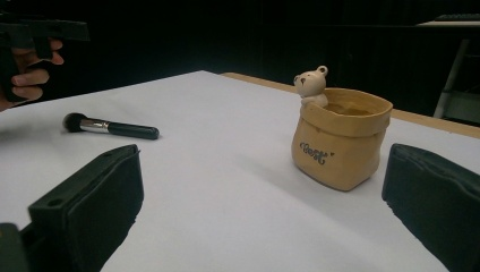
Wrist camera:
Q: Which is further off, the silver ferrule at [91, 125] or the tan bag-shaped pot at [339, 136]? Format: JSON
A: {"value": "silver ferrule"}
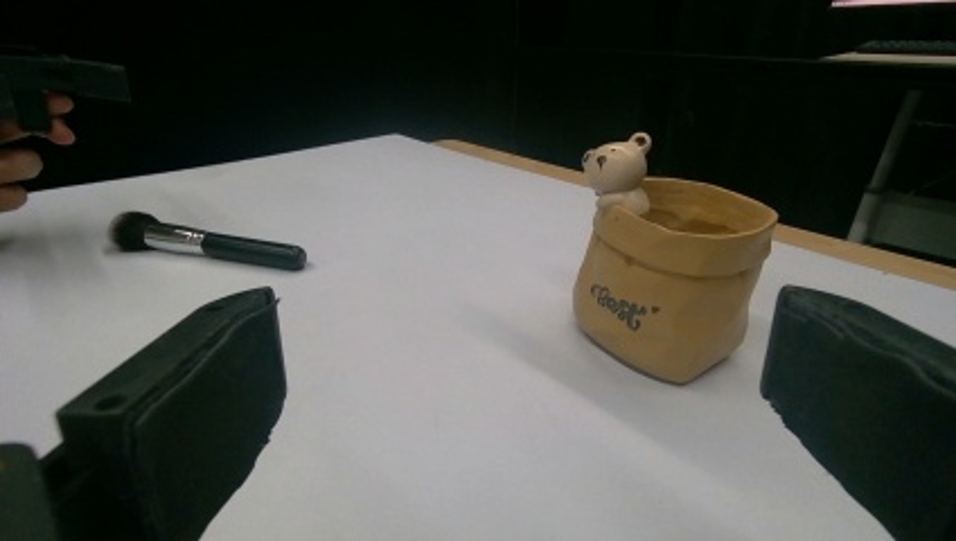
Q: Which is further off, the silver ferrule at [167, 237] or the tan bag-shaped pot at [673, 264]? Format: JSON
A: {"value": "silver ferrule"}
